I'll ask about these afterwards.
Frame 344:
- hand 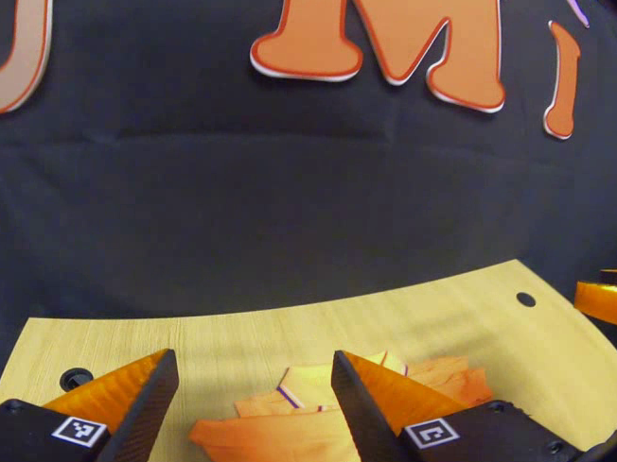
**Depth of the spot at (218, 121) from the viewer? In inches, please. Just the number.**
11.8

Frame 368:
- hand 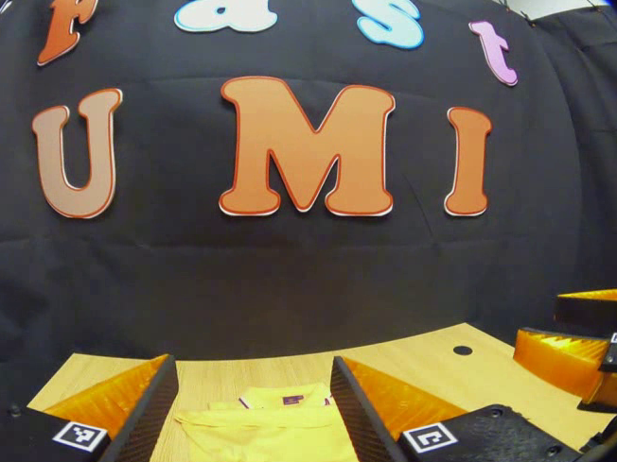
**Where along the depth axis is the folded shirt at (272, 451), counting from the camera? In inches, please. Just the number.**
14.0

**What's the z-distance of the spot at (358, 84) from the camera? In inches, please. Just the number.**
24.6

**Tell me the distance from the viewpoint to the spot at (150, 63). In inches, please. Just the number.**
20.6

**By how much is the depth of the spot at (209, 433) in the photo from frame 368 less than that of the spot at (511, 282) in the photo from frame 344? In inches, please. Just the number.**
8.4

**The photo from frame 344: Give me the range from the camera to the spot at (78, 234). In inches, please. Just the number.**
12.5

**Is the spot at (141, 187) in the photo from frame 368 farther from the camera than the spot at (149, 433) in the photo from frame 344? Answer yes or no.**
Yes

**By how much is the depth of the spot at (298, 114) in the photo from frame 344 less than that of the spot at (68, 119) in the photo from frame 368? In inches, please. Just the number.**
6.8

